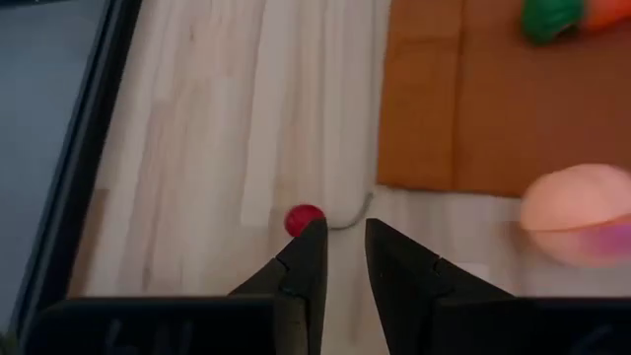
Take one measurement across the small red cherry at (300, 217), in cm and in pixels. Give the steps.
Actual size ≈ 2.4 cm
Endpoints: (285, 228), (316, 207)
Size in pixels = sqrt((316 - 285)^2 + (228 - 207)^2) = 37 px
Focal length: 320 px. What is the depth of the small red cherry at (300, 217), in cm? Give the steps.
Depth = focal length * actual size / size in pixels = 320 * 2.4 / 37 = 20.8 cm
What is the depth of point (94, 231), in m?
0.26
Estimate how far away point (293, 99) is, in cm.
24.9
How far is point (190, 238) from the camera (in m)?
0.23
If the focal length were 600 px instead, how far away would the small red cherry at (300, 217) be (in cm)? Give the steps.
Depth = focal length * actual size / size in pixels = 600 * 2.4 / 37 = 38.9 cm
